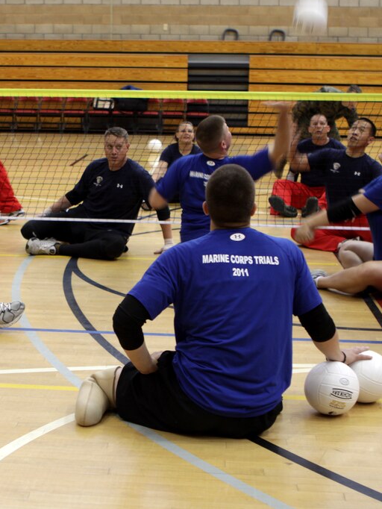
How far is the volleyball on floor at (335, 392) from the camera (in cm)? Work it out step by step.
Edge pixels: (303, 388), (359, 388)
Physical size ≈ 29.6 cm
Size in pixels = 359 − 303 = 56 px
Focal length ≈ 770 px
Depth = focal length × physical size ÷ size in pixels = 770 × 29.6 ÷ 56 = 407.0 cm
